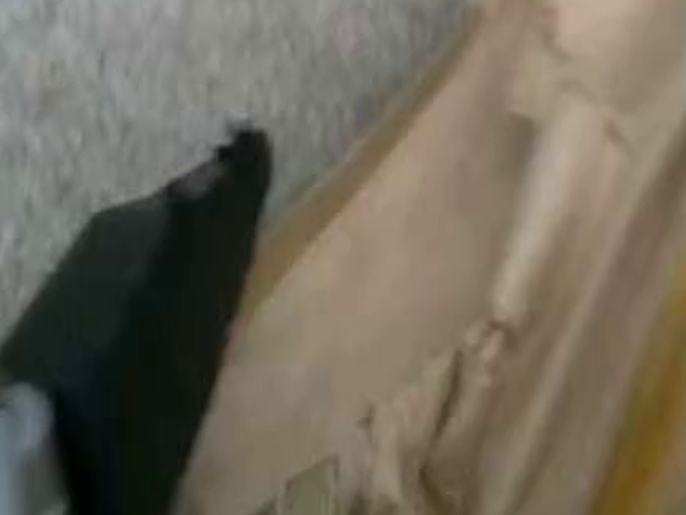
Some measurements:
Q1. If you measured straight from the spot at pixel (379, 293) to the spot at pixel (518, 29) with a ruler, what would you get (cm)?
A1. 4.9 centimeters

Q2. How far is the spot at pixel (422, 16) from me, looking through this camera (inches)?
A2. 6.3 inches

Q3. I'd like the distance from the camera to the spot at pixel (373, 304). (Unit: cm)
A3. 14.7 centimeters

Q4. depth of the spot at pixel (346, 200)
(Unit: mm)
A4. 150 millimeters

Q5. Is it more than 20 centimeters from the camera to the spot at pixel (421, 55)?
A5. no

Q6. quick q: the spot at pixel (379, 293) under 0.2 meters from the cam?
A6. yes

